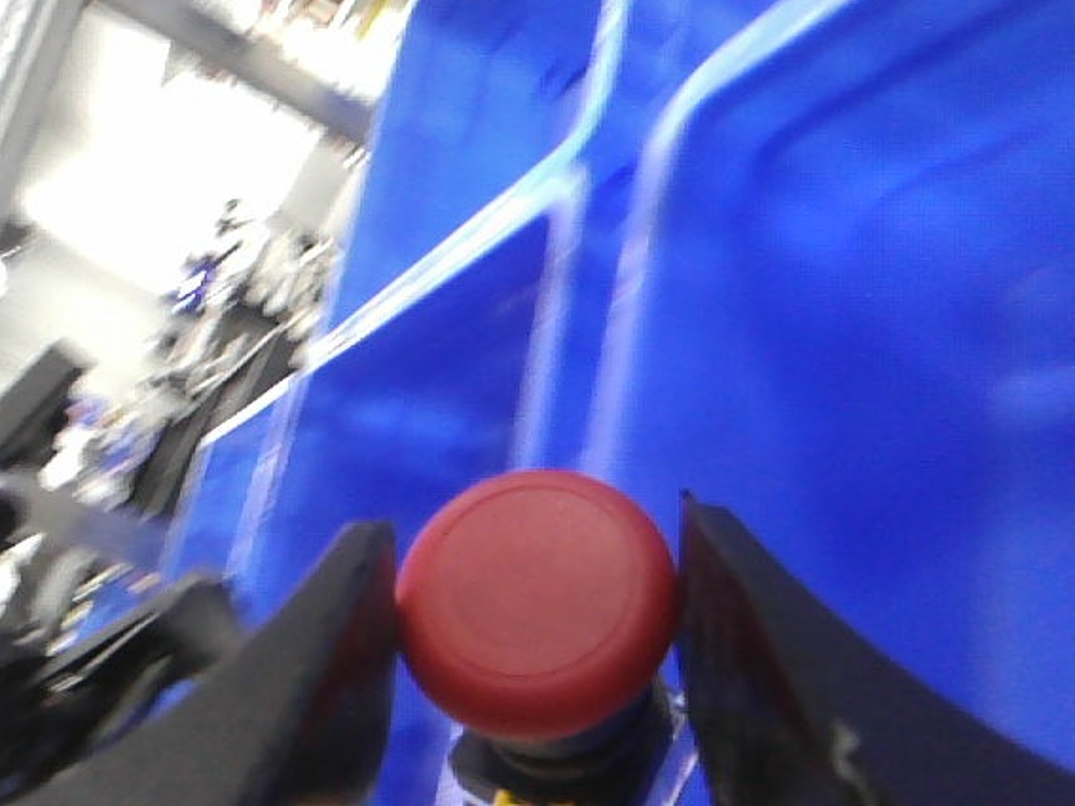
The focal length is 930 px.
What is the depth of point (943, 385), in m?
0.34
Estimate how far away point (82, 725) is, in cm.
28.6
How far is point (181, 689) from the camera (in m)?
0.31
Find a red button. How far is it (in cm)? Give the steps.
Position in the image: (539, 583)
Endpoints: (521, 472), (556, 739)
Apparent span = sqrt((556 - 521)**2 + (739 - 472)**2) = 269 px
Physical span ~ 3.6 cm
Depth = focal length * physical span / apparent span = 930 * 3.6 / 269 = 12.4 cm
